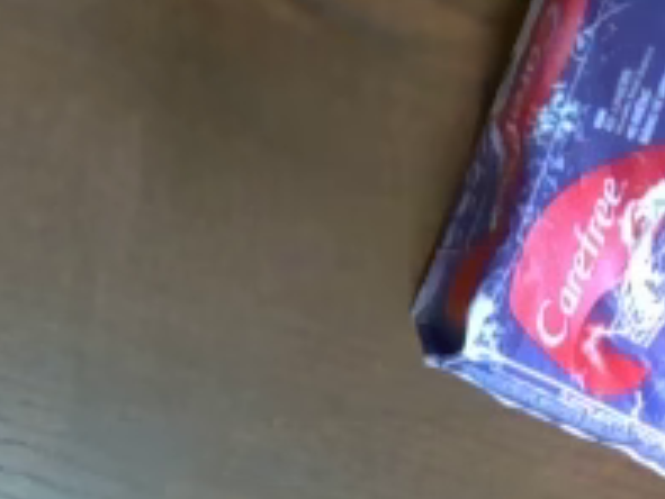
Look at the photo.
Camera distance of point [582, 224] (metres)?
Close to 0.26 m.
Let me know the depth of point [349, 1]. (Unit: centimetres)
It's roughly 31 cm from the lens.
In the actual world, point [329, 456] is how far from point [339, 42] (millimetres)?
Estimated: 116 mm.
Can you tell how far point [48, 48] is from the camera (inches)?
Around 12 in.
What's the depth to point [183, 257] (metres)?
It's about 0.30 m away.
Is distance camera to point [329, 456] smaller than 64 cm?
Yes.
